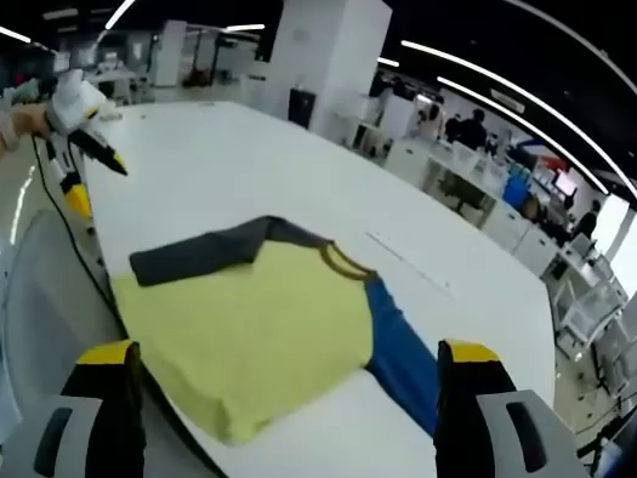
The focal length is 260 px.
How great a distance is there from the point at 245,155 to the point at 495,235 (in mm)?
2199

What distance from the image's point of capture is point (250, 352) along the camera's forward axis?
31.7 cm

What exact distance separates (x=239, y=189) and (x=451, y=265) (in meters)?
0.634

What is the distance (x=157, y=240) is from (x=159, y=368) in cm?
26.0

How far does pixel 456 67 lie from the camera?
14.523ft

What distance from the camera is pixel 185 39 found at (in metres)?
4.119

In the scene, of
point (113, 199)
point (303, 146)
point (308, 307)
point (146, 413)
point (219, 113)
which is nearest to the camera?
point (146, 413)

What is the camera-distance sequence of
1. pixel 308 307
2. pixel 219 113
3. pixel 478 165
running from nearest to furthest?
1. pixel 308 307
2. pixel 219 113
3. pixel 478 165

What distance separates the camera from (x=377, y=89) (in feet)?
12.873

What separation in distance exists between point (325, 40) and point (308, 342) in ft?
10.205

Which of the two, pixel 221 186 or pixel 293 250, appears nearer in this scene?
pixel 293 250

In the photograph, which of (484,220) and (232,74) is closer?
(484,220)

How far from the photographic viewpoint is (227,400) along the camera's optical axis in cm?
24.4

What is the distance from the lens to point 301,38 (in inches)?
96.88

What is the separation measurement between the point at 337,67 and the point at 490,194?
2.131m

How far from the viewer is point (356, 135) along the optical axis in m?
3.454

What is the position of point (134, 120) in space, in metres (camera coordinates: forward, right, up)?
(0.959, -0.924, 0.610)

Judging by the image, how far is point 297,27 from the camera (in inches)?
95.38

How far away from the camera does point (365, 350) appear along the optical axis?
37.0 centimetres

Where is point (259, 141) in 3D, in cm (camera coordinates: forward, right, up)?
(104.8, -25.4, 43.0)

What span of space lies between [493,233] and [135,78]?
22.073ft

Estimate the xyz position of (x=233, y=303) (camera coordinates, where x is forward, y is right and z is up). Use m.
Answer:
(0.372, -0.129, -0.101)

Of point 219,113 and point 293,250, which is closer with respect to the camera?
point 293,250
